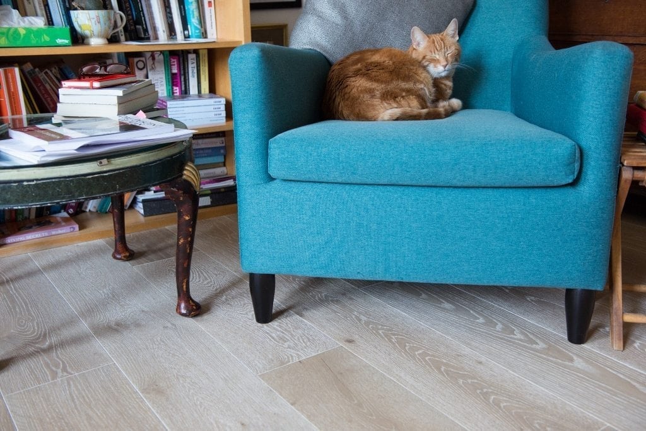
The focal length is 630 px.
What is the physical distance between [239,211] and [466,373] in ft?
2.15

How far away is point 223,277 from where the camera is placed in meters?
1.90

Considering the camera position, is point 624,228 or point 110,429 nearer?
point 110,429

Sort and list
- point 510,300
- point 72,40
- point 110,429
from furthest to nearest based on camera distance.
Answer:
1. point 72,40
2. point 510,300
3. point 110,429

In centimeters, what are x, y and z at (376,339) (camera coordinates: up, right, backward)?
(-30, 13, -153)

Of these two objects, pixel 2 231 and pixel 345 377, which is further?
pixel 2 231

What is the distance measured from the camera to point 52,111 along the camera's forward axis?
2.15 m

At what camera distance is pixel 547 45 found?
6.05ft

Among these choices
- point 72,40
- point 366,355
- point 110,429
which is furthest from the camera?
point 72,40

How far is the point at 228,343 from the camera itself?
1.51m

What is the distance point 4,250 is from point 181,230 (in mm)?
843

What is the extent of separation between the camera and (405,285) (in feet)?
6.02

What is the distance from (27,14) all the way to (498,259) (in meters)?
1.66

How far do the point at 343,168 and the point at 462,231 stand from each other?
0.31 metres

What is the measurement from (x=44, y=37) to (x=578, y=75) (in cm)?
154

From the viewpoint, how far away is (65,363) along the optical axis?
1431 mm

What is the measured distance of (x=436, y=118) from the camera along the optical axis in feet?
5.68

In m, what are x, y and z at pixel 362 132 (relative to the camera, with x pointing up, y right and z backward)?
(0.19, 0.09, -1.46)

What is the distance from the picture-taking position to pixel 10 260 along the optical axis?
2.02 m

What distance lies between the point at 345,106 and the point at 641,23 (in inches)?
48.2

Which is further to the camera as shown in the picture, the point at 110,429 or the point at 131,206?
the point at 131,206

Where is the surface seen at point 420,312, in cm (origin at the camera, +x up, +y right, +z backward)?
(-26, 26, -167)

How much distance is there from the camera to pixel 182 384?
1.34m
